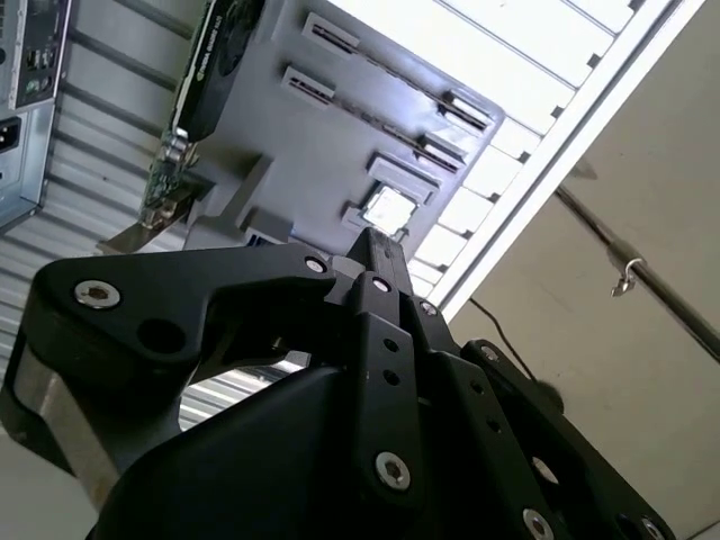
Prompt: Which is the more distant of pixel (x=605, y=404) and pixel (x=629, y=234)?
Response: Pixel (x=605, y=404)

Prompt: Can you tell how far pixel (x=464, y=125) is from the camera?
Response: 33.5 centimeters

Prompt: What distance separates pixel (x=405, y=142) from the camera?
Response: 34.1 centimeters

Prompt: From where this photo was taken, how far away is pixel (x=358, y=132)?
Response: 33.8 centimeters

